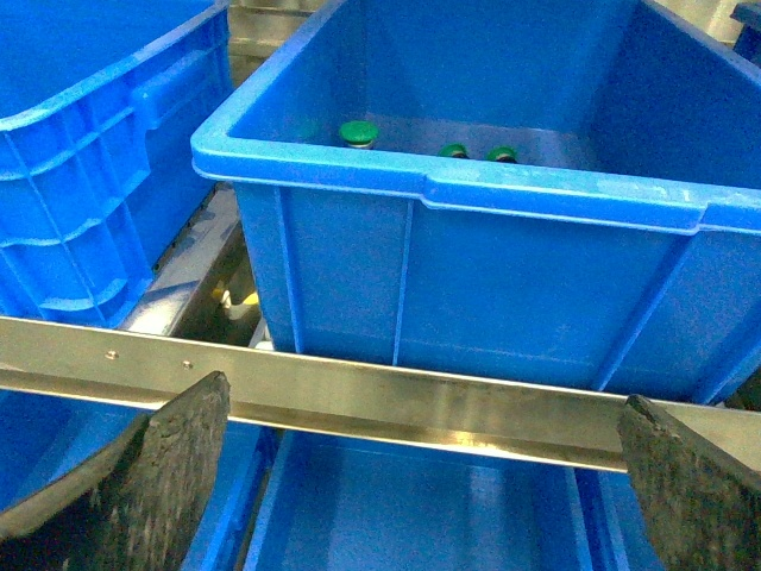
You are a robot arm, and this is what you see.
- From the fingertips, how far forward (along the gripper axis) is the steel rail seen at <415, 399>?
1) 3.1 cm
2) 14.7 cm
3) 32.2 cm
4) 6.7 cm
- 2)
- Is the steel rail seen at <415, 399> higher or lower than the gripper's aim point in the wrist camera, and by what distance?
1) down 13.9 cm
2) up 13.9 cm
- 1)
